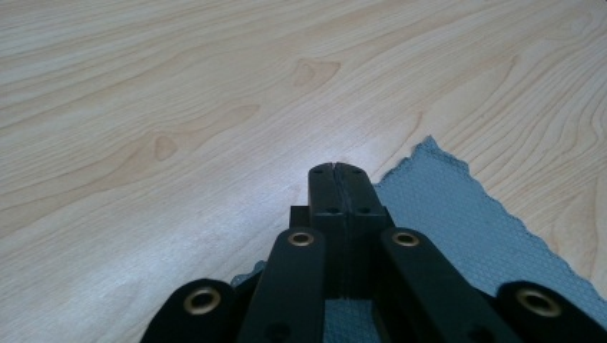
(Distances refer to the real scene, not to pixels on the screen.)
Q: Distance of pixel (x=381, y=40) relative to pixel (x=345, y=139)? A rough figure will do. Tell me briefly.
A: It's about 0.10 m.
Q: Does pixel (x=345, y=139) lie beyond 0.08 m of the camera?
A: yes
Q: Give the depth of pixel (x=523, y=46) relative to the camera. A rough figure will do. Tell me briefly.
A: Estimated at 0.25 m.
